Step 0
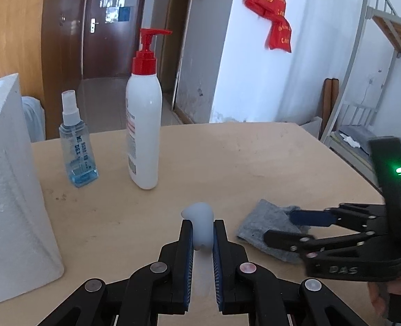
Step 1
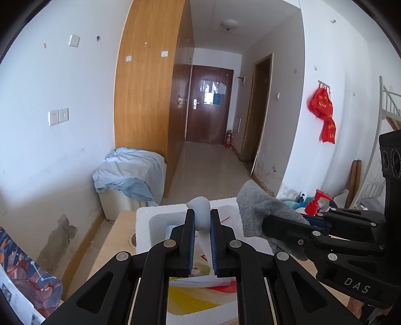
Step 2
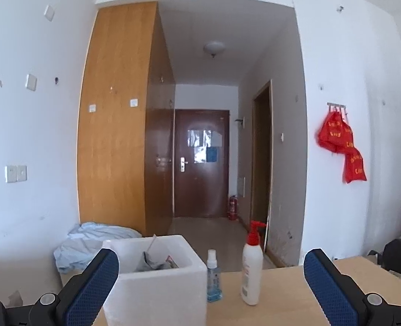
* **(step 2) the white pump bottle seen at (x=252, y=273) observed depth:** 17.4 inches
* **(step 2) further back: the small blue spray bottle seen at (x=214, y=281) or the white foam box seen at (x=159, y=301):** The small blue spray bottle
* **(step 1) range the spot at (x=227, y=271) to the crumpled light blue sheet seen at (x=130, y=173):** 47.3 inches
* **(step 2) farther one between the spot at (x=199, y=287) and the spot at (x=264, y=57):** The spot at (x=264, y=57)
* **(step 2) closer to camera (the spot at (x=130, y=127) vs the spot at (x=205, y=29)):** The spot at (x=130, y=127)
